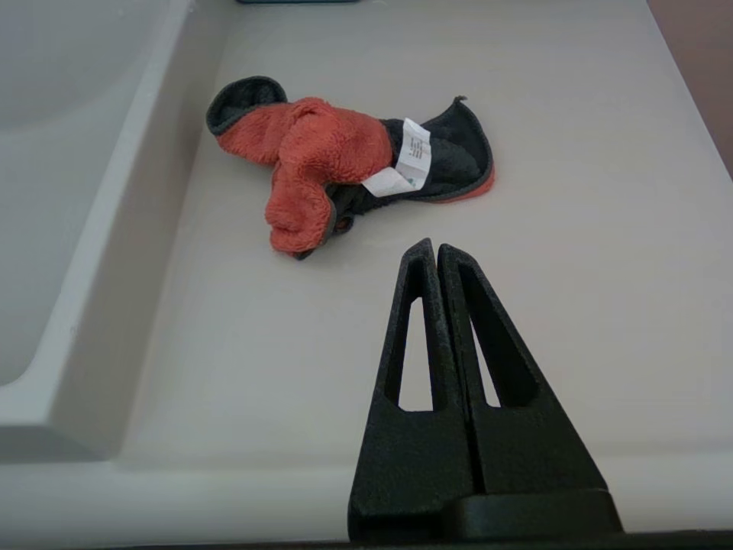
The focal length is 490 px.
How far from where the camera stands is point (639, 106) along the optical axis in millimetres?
349

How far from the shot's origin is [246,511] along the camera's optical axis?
241 millimetres

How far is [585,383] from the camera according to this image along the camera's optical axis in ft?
0.84

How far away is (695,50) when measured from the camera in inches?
18.69

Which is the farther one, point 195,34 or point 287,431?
point 195,34

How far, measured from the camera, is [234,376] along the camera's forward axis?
10.91 inches

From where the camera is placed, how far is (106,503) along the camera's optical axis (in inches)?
9.82

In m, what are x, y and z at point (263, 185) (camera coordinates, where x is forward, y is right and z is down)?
(0.342, -0.069, -0.061)

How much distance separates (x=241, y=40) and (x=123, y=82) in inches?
3.94

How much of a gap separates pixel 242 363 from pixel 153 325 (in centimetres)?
6.1

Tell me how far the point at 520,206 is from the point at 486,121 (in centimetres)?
7.5

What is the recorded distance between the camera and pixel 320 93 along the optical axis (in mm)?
375

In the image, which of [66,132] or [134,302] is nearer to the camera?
[134,302]

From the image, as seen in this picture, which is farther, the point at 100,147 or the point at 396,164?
the point at 100,147

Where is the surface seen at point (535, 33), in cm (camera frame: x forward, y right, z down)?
(38.5, 13.6, -19.5)

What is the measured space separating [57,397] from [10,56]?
1.088ft

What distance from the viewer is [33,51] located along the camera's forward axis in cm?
40.8

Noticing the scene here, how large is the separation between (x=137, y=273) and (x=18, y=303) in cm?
13.4

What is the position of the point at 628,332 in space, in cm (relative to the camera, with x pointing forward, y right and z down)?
(26.9, 15.0, 3.3)

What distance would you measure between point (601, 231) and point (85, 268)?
0.29 m

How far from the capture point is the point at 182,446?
26.0cm
